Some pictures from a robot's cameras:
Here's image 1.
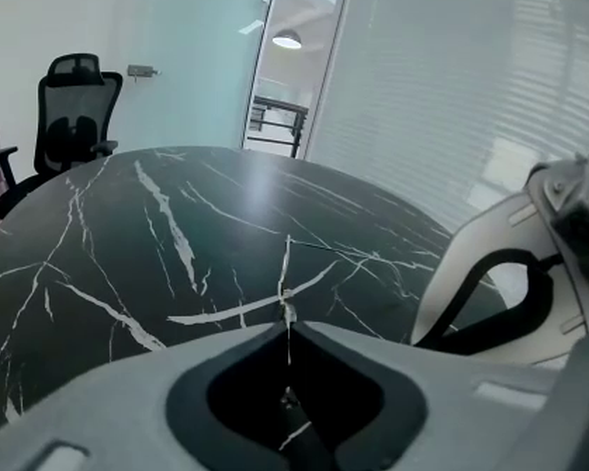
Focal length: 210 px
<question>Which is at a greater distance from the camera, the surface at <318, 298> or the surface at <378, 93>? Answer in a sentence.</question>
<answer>Of the surface at <318, 298> and the surface at <378, 93>, the camera is farther from the surface at <378, 93>.</answer>
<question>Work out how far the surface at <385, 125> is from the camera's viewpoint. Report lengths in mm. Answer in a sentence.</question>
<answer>Judging by eye, the surface at <385, 125> is 629 mm from the camera.</answer>
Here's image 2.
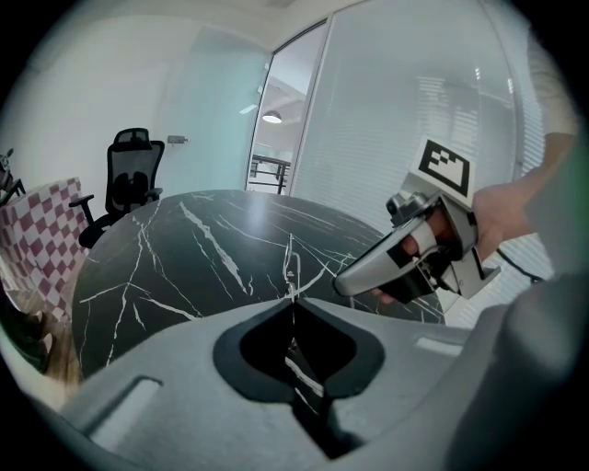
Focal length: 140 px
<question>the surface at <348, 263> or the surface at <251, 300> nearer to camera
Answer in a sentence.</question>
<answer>Depth-wise, of the surface at <348, 263> and the surface at <251, 300>, the nearer is the surface at <251, 300>.</answer>
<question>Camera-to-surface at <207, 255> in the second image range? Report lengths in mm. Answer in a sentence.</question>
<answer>The distance between the lens and the surface at <207, 255> in the second image is 192 mm.</answer>
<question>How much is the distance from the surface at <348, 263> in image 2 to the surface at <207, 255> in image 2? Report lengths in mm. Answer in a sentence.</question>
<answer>Taking depth into account, the surface at <348, 263> in image 2 and the surface at <207, 255> in image 2 are 248 mm apart.</answer>
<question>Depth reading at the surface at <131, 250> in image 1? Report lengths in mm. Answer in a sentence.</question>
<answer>Judging by eye, the surface at <131, 250> in image 1 is 177 mm from the camera.</answer>
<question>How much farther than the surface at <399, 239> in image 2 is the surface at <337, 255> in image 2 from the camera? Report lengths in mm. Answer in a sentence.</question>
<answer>The additional distance from the camera to the surface at <337, 255> in image 2, beyond the surface at <399, 239> in image 2, is 171 mm.</answer>
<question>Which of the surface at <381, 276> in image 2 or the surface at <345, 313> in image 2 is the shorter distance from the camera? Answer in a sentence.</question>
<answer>From the camera's viewpoint, the closer of the surface at <381, 276> in image 2 and the surface at <345, 313> in image 2 is the surface at <345, 313> in image 2.</answer>
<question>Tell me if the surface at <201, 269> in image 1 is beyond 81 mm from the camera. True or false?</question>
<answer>true</answer>
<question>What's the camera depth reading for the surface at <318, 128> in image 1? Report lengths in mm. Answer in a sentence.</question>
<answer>The surface at <318, 128> in image 1 is at a depth of 889 mm.</answer>
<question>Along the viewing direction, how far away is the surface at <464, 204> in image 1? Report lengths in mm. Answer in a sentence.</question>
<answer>In camera coordinates, the surface at <464, 204> in image 1 has a depth of 477 mm.</answer>
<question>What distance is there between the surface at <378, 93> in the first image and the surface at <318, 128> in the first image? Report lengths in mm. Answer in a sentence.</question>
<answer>The estimated distance from the surface at <318, 128> in the first image to the surface at <378, 93> in the first image is 327 mm.</answer>
